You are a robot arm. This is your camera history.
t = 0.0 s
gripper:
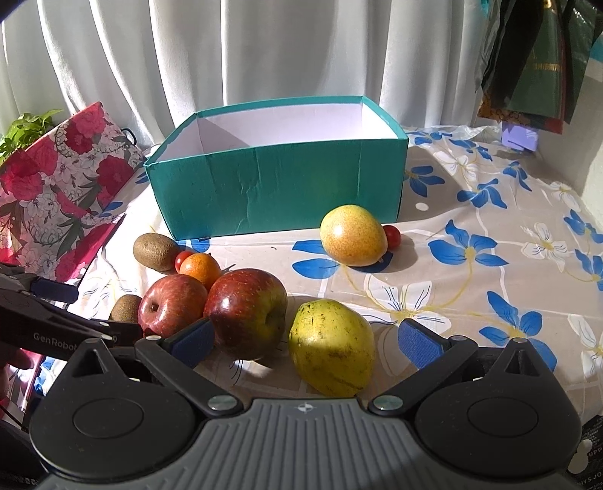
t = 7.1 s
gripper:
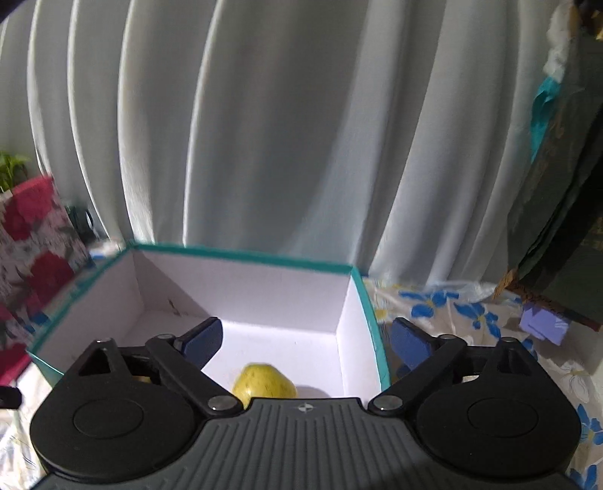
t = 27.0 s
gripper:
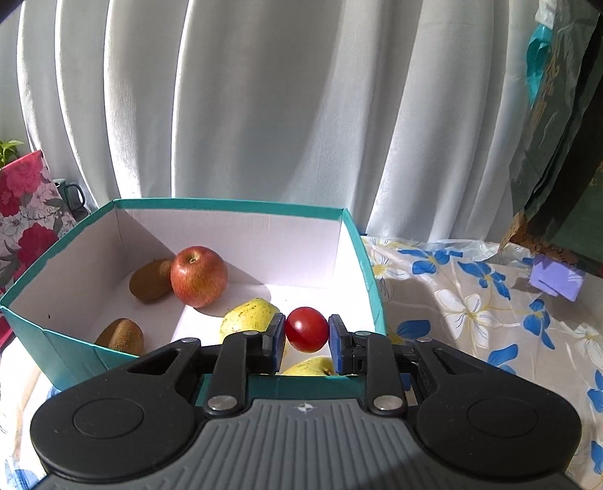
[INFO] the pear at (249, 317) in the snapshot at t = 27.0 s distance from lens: 22 cm
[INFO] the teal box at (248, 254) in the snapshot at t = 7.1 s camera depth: 32 cm
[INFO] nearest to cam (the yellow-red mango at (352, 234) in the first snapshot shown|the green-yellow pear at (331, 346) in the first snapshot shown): The green-yellow pear
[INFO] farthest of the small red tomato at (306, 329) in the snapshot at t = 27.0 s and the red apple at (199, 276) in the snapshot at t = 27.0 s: The red apple
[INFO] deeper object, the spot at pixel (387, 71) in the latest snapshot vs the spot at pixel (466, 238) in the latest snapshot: The spot at pixel (466, 238) in the latest snapshot
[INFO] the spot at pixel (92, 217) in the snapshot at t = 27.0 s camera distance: 25 cm
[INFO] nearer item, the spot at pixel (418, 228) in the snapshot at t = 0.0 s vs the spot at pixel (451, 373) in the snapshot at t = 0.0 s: The spot at pixel (451, 373) in the snapshot at t = 0.0 s
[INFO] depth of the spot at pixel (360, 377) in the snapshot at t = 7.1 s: 25 cm
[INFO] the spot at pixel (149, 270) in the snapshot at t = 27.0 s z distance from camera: 29 cm
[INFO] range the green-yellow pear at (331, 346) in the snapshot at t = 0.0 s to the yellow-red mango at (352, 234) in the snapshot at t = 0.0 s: 12 cm
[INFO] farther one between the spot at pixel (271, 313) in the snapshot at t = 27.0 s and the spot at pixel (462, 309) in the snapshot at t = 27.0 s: The spot at pixel (462, 309) in the snapshot at t = 27.0 s
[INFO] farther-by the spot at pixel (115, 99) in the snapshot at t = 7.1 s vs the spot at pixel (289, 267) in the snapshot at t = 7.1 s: 5 cm
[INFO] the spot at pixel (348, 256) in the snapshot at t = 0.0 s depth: 26 cm
